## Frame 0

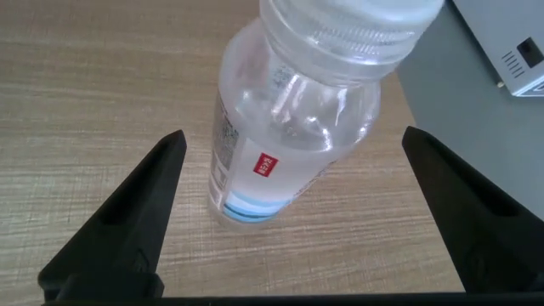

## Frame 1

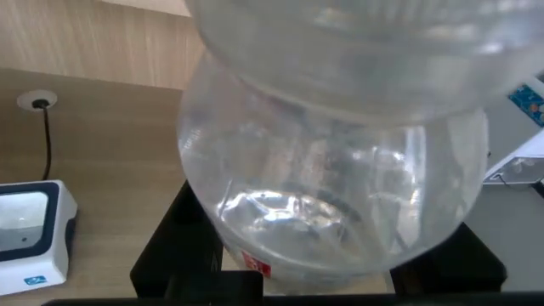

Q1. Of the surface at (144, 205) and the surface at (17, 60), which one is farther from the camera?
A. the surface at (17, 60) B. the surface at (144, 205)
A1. A. the surface at (17, 60)

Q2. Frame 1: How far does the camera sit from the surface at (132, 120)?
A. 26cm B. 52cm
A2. B. 52cm

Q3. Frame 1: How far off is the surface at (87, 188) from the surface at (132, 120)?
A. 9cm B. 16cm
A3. B. 16cm

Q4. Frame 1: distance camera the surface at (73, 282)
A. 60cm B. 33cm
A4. B. 33cm

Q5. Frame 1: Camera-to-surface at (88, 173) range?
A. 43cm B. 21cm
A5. A. 43cm

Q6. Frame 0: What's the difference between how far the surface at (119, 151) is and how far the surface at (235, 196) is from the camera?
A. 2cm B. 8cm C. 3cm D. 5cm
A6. B. 8cm

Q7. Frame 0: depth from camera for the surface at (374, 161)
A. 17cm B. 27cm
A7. B. 27cm

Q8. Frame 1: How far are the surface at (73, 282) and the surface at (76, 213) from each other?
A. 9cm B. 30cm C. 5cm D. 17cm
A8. A. 9cm

